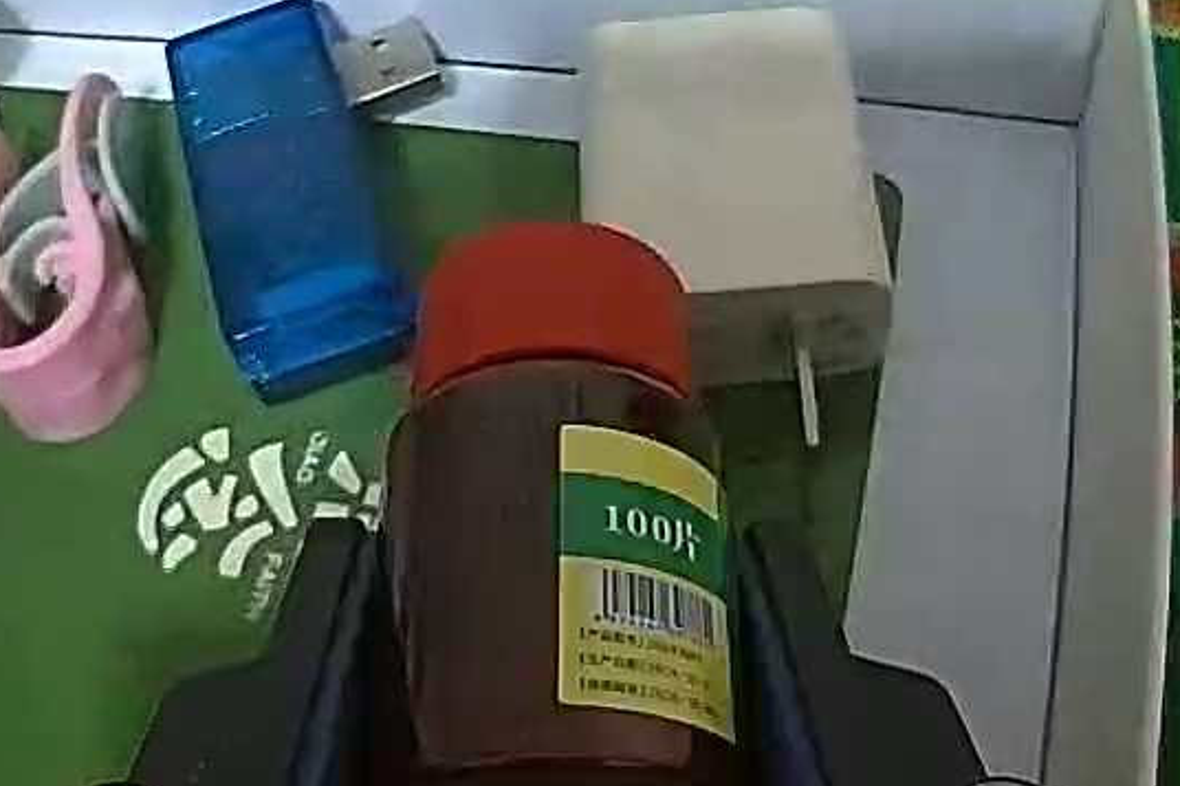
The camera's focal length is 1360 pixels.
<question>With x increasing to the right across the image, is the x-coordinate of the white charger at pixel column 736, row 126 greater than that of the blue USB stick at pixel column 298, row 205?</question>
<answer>yes</answer>
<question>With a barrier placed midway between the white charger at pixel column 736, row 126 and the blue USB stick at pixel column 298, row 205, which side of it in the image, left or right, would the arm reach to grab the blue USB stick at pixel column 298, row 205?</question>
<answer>left</answer>
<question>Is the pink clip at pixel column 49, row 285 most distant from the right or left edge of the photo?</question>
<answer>right</answer>
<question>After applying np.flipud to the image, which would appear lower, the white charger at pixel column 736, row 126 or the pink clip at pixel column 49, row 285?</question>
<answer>the white charger</answer>
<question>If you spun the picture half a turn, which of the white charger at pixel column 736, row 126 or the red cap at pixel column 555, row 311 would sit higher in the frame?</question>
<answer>the red cap</answer>
